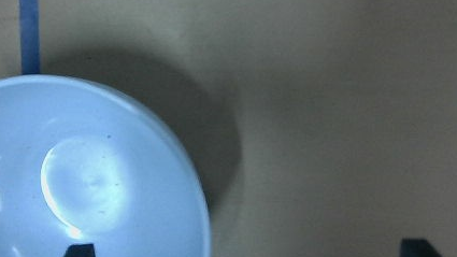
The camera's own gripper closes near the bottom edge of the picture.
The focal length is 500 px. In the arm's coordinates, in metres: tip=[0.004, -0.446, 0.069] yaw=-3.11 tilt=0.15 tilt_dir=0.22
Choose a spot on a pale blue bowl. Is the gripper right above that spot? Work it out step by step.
Pale blue bowl: at (34, 166)
Going straight down, the gripper lands at: (257, 168)
Gap right in the picture ≈ -0.108 m
Gap up in the picture ≈ 0.003 m
Picture right, in the arm's axes = (cos(yaw), sin(yaw)) = (cos(-3.11), sin(-3.11)) = (-1.000, -0.032)
Picture up, in the arm's axes = (-sin(yaw), cos(yaw)) = (0.032, -1.000)
Move = gap right × picture right + gap up × picture up = -0.108 × (-1.000, -0.032) + 0.003 × (0.032, -1.000) = (0.108, 0.000) m
Goal = tip + move = (0.004, -0.446) + (0.108, 0.000) = (0.112, -0.446) m
Length of the move = √(0.108² + 0.000²) = 0.108 m
Lined up (within 0.02 m)? 0.108 ≥ 0.02, so no
